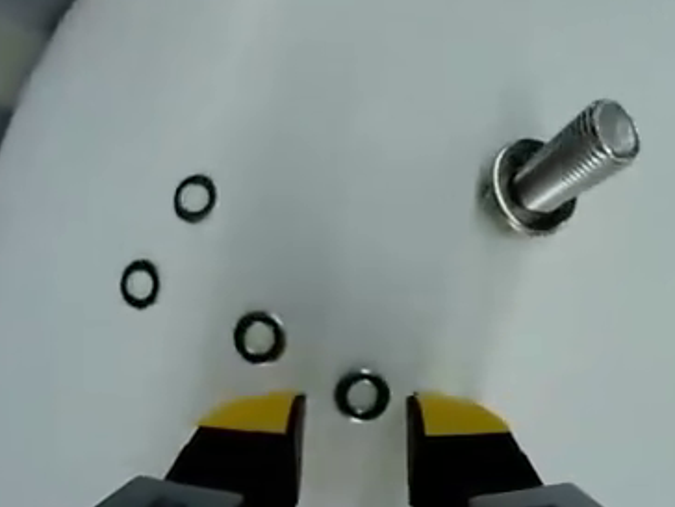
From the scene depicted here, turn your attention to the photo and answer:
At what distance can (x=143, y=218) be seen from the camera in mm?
145

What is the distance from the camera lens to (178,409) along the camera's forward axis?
132 mm

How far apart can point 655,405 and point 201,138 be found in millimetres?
235

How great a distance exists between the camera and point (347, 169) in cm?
14.6

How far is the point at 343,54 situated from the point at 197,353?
13.6cm

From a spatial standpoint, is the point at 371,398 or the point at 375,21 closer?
the point at 371,398

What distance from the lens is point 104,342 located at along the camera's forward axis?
0.137 metres

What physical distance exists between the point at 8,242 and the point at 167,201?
97 mm

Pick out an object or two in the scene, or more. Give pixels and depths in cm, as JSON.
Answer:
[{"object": "washer", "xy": [362, 394], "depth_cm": 13.3}, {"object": "bolt", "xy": [560, 166], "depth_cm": 9.9}]

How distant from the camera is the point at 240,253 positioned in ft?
0.465

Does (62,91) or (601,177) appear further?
(62,91)

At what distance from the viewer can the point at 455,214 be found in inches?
5.63

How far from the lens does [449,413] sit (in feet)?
0.308

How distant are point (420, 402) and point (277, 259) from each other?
71mm

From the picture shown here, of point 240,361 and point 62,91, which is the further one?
point 62,91

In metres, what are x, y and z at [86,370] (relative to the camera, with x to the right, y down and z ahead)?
(-0.104, 0.051, 0.135)

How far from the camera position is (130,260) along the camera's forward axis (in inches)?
5.59

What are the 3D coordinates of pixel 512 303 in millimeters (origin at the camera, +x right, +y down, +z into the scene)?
(65, 20, 137)
